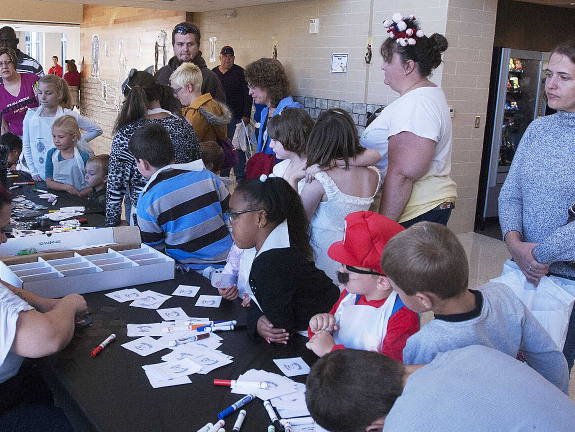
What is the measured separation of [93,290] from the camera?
8.18 ft

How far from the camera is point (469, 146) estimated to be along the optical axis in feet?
21.2

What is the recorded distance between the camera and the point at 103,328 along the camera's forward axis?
2150 mm

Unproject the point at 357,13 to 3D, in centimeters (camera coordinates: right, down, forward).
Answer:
(78, -224, 671)

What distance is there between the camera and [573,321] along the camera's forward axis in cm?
223

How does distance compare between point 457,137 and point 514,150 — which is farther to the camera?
point 514,150

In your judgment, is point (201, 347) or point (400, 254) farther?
point (201, 347)

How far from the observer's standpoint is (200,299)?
2.46 m

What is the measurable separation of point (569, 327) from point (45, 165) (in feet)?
12.5

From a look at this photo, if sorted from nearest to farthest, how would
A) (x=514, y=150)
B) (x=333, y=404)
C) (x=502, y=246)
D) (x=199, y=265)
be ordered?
(x=333, y=404) → (x=199, y=265) → (x=502, y=246) → (x=514, y=150)

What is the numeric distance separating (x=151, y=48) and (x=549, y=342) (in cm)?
1033

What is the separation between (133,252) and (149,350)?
0.91 metres

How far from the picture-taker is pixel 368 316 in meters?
1.95

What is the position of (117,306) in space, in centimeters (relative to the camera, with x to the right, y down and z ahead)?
(-67, 36, 236)

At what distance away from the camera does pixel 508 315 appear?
1552 millimetres

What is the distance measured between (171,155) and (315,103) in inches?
181

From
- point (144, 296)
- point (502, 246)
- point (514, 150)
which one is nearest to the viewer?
point (144, 296)

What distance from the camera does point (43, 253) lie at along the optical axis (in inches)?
107

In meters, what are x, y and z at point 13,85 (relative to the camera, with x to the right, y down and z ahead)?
(-2.52, -1.19, 5.41)

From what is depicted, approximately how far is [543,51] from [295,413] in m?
8.02

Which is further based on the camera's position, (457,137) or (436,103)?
(457,137)

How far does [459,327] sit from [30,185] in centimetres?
393

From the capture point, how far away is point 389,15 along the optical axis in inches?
250
